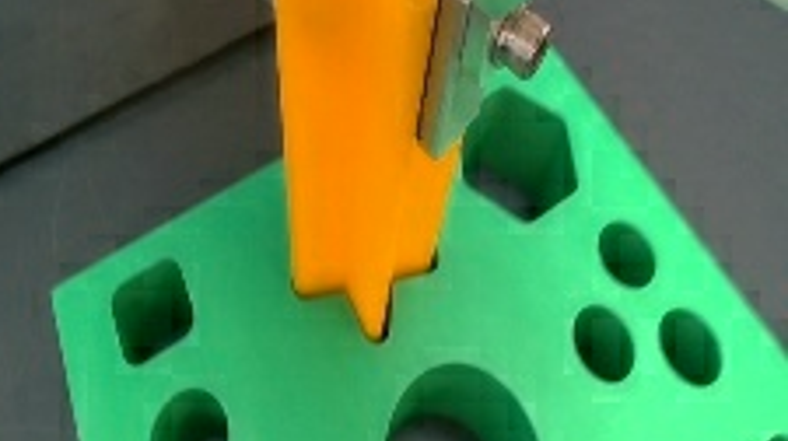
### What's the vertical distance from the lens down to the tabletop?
The lens's height over the tabletop is 0.240 meters.

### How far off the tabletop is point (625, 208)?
Point (625, 208) is 0.056 meters above the tabletop.

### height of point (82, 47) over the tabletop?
Point (82, 47) is 0.027 meters above the tabletop.

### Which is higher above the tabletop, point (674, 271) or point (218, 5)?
The one that's higher is point (674, 271).

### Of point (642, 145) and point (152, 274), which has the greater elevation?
Of point (642, 145) and point (152, 274), point (152, 274) is higher.

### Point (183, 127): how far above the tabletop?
Relative to the tabletop, the height of point (183, 127) is 0.000 meters.

